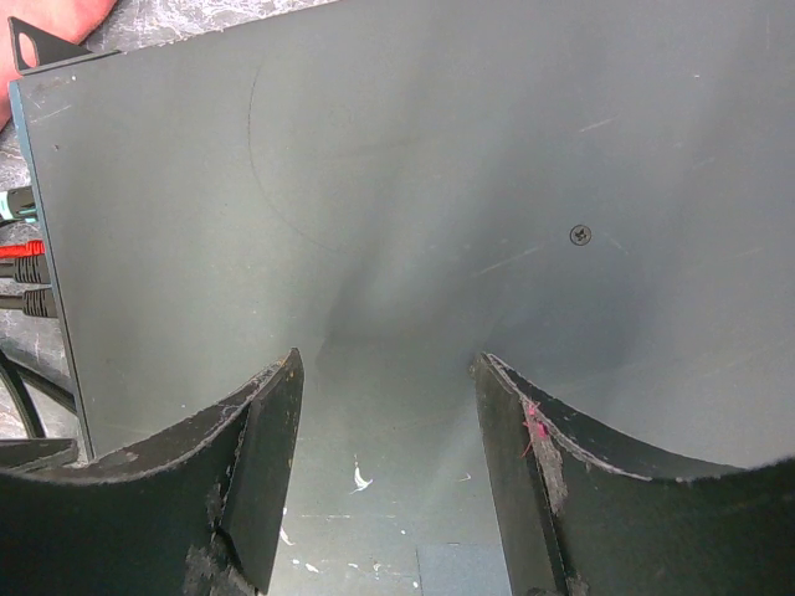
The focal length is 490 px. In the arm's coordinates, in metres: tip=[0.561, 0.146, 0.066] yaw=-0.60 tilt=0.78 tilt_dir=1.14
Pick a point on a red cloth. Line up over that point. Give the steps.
Red cloth: at (70, 19)
Where the gripper would land: (395, 358)
Gap right in the picture: about -0.141 m
Gap up in the picture: about 0.133 m
Picture right, in the arm's axes = (cos(yaw), sin(yaw)) = (cos(-0.60), sin(-0.60)) = (0.825, -0.565)
Picture up, in the arm's axes = (-sin(yaw), cos(yaw)) = (0.565, 0.825)
Move = gap right * picture right + gap up * picture up = -0.141 * (0.825, -0.565) + 0.133 * (0.565, 0.825) = (-0.041, 0.189) m
Goal = tip + move = (0.561, 0.146) + (-0.041, 0.189) = (0.520, 0.335) m
Length of the move = sqrt((-0.041)^2 + 0.189^2) = 0.193 m
Already lined up (within 0.02 m)? 0.193 >= 0.02, so no
